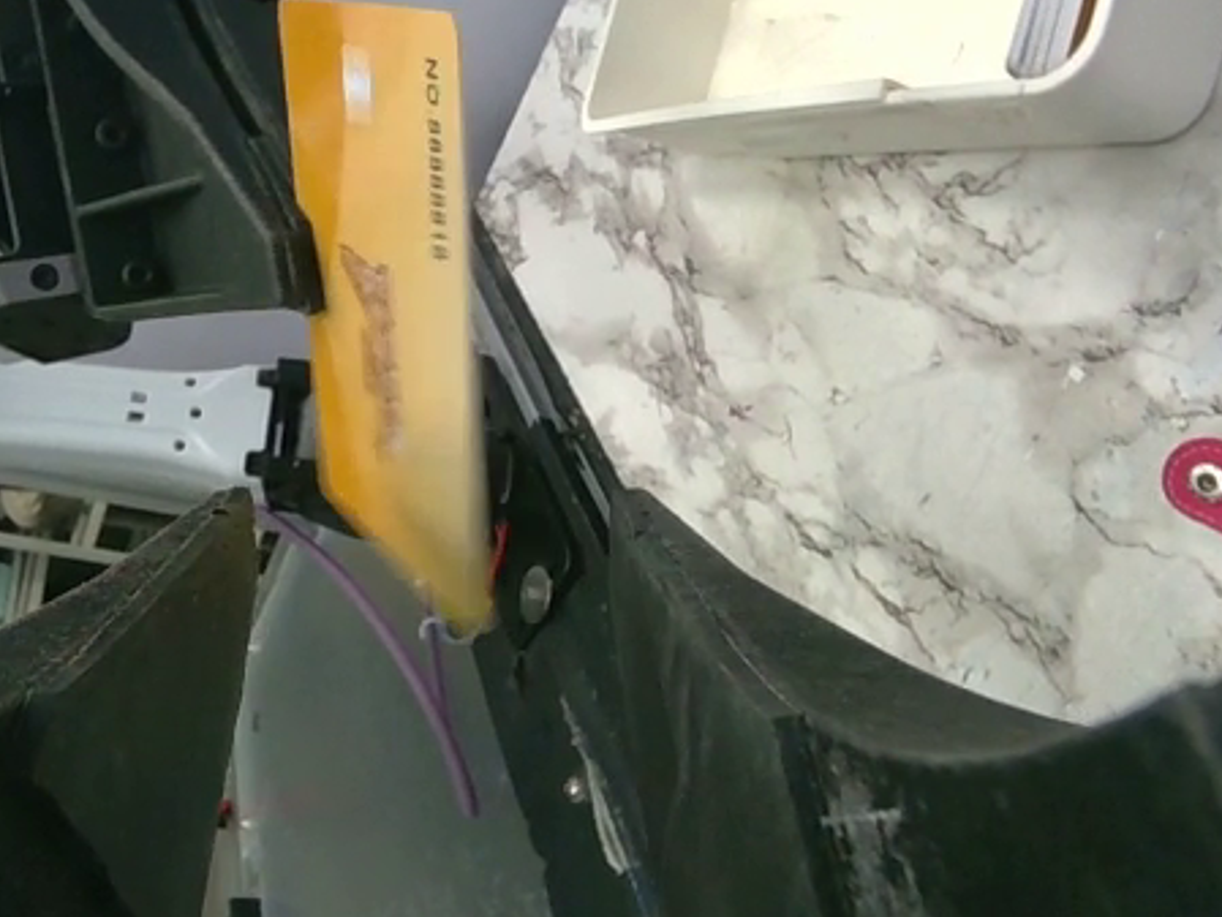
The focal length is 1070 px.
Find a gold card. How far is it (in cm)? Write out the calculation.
Location: (374, 88)
Endpoints: (367, 6), (406, 576)
Span in the image = √((406 − 367)² + (576 − 6)²) = 571 px
Physical span ≈ 8.0 cm
Depth = focal length × physical span ÷ span in the image = 1070 × 8.0 ÷ 571 = 15.0 cm
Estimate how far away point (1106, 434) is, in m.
0.30
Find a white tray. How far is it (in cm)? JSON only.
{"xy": [823, 9], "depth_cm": 44.5}
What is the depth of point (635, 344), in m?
0.54
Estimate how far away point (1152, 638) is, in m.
0.27
